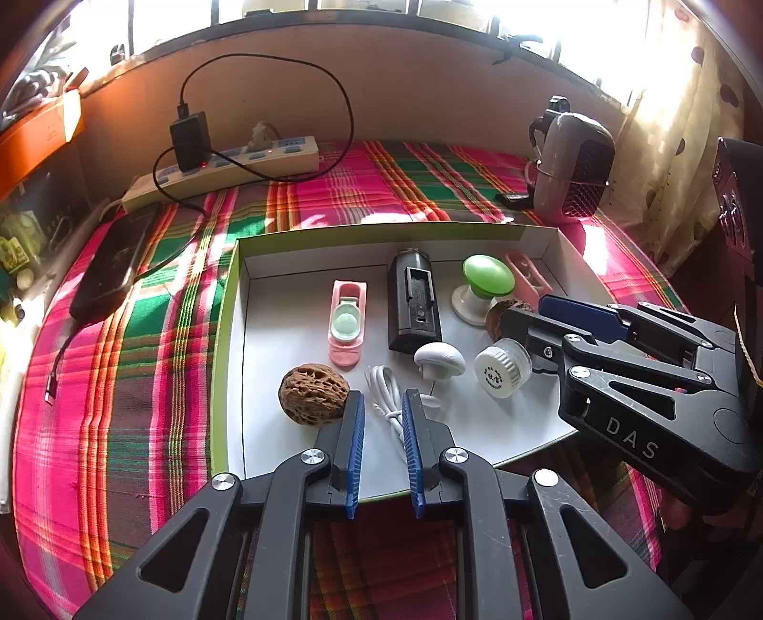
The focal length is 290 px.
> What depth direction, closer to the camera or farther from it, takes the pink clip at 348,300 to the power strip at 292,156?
Farther.
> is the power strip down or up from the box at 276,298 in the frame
Up.
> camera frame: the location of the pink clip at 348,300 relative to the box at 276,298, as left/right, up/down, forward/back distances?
1.9 in to the right; 0.1 in down; 0.7 in back.
